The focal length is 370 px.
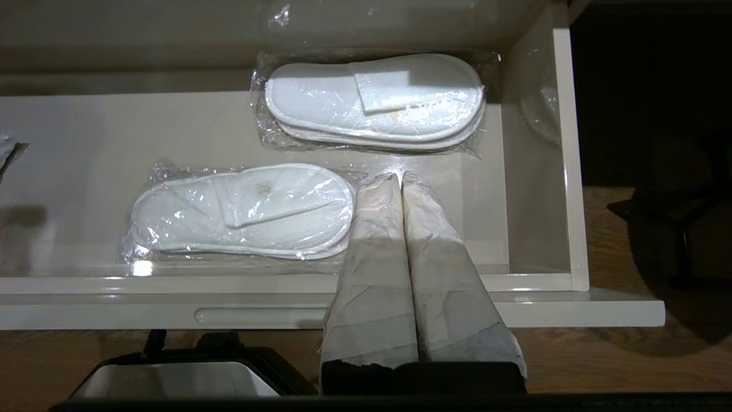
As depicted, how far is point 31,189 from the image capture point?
0.470 meters

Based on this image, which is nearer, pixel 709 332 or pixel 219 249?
pixel 219 249

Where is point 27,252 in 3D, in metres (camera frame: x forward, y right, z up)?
(0.459, -0.428, -0.056)

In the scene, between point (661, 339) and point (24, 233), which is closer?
point (24, 233)

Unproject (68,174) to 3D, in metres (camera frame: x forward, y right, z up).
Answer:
(0.470, -0.385, 0.042)

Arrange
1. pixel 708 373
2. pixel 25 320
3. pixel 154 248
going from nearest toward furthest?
pixel 25 320, pixel 154 248, pixel 708 373

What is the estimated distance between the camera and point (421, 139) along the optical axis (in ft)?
1.412

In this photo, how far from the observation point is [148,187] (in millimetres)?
460

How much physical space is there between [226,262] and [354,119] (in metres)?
0.214

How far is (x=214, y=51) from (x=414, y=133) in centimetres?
26.2

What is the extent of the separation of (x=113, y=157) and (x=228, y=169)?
0.156m

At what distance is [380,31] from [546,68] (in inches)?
7.08

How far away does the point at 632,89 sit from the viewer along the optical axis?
1065 mm

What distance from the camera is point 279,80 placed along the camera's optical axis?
1.398ft

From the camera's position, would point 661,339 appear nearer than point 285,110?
No

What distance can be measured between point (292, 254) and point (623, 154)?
108.0 centimetres

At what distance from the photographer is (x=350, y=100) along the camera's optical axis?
422 mm

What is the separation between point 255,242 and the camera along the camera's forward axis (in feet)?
1.295

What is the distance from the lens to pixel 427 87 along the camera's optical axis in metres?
0.417

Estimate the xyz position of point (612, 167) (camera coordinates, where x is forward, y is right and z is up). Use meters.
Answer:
(1.060, 0.708, 0.114)

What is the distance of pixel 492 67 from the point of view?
45.0 cm

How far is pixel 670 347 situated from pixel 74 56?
1.431m

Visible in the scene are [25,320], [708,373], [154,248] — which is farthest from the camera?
[708,373]
